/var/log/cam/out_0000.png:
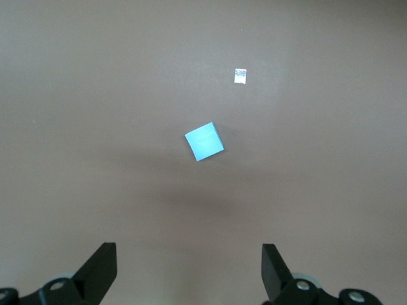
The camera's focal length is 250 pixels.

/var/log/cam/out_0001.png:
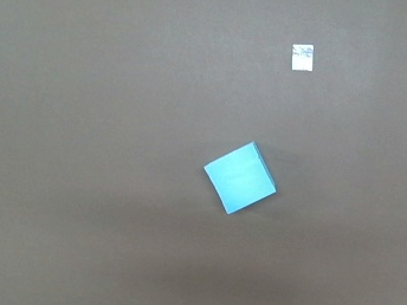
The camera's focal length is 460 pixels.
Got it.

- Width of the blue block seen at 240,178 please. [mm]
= 62
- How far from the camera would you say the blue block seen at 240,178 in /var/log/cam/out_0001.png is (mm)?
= 513
